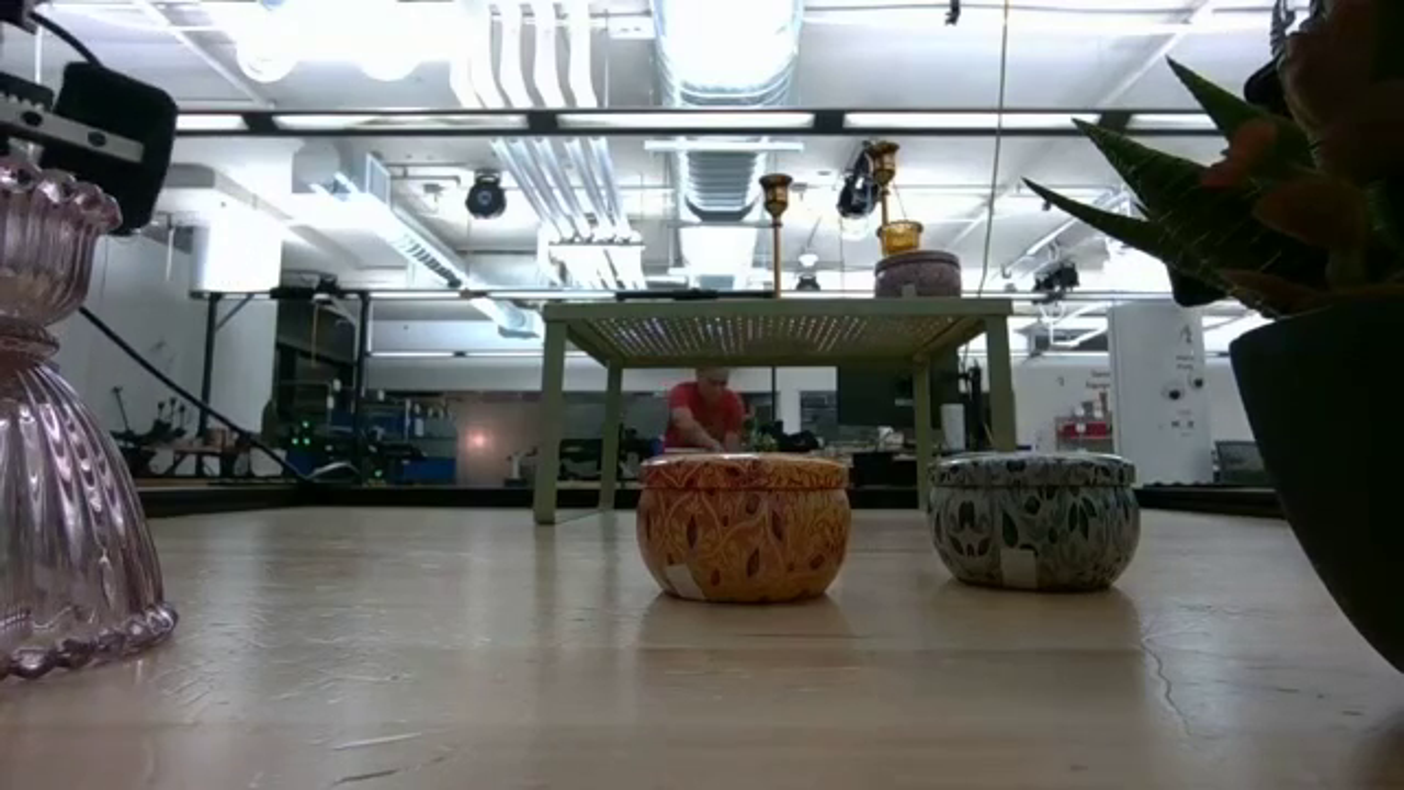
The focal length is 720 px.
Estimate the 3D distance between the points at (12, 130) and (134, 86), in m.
0.047
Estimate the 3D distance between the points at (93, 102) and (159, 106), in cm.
2.8
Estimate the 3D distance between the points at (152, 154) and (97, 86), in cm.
3.5
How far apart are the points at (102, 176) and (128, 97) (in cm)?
3.6
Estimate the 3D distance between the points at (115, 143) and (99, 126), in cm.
1.6
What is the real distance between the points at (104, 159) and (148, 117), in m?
0.028
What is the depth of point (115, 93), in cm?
30.9
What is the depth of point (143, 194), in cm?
30.7
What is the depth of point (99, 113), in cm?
31.1
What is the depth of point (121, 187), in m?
0.316
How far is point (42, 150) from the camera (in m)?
0.299
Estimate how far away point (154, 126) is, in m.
0.310
